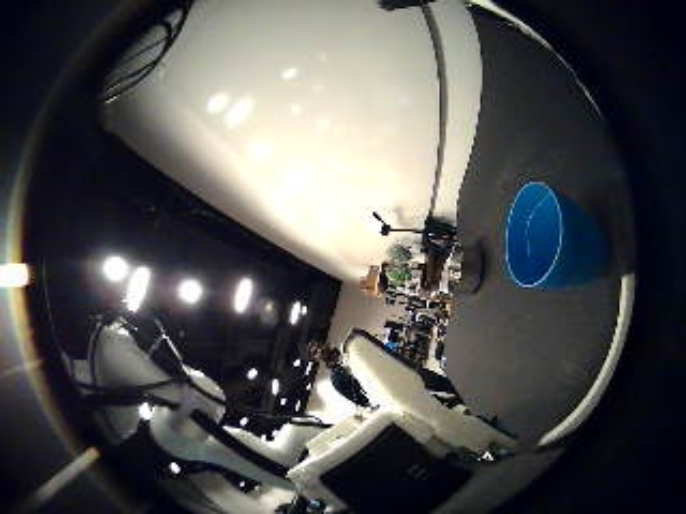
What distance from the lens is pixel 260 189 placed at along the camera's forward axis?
4.421 feet

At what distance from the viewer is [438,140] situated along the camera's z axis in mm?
587

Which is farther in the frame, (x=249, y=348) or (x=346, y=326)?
(x=346, y=326)

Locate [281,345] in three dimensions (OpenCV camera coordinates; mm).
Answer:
(-1709, 2538, 3929)

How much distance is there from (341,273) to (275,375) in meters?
3.555

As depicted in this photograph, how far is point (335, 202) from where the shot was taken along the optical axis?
1.320m

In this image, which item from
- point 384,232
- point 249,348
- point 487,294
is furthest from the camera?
point 249,348

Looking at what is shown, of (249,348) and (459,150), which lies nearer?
(459,150)

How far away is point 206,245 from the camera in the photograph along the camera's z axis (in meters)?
2.245

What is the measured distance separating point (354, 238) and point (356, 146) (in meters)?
1.243

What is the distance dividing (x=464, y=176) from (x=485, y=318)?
75.0cm

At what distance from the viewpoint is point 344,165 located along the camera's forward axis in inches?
36.25

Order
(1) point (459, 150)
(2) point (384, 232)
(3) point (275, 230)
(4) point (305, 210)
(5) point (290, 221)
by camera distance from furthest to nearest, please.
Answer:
(3) point (275, 230), (5) point (290, 221), (4) point (305, 210), (2) point (384, 232), (1) point (459, 150)

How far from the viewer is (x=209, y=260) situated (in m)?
2.308

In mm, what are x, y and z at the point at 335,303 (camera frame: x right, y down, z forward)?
(-357, 1974, 6296)

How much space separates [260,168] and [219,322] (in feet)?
9.986

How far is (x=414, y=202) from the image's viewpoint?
1.068 metres

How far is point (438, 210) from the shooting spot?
3.504 ft

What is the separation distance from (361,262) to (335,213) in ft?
5.085

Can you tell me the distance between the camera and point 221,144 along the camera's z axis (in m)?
0.828

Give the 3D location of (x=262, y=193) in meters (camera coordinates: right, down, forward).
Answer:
(-0.779, -0.564, 1.406)

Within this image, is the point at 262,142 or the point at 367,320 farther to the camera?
the point at 367,320

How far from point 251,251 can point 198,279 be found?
1192 millimetres
